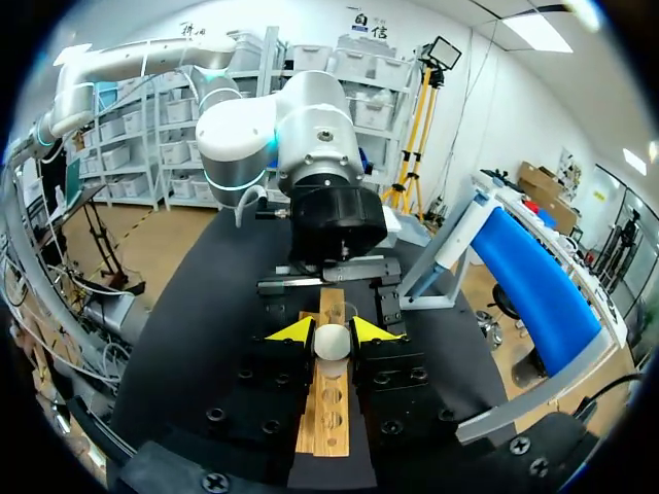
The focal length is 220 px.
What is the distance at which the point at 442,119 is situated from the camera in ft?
6.28

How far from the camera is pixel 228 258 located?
0.46 metres

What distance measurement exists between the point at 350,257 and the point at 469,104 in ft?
8.99

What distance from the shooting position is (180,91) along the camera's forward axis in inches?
60.56

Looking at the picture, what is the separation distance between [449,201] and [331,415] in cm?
286.1

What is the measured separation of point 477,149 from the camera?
6.885 ft

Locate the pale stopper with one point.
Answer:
[332,345]

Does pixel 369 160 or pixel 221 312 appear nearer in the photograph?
pixel 221 312

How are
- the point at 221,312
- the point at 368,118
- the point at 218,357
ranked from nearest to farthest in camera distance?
the point at 218,357 < the point at 221,312 < the point at 368,118

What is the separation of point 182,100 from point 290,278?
2198mm

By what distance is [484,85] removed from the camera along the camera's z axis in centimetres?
160.9

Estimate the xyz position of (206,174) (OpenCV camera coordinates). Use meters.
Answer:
(-0.183, -0.095, 0.262)

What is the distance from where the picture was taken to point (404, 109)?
65.87 inches

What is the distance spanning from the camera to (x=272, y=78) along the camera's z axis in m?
1.34

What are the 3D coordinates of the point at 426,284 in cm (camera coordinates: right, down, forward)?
(14.2, 6.7, 30.7)

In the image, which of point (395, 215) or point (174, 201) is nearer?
point (395, 215)

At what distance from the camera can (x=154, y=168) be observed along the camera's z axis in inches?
70.21

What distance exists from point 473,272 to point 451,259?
76.83 inches
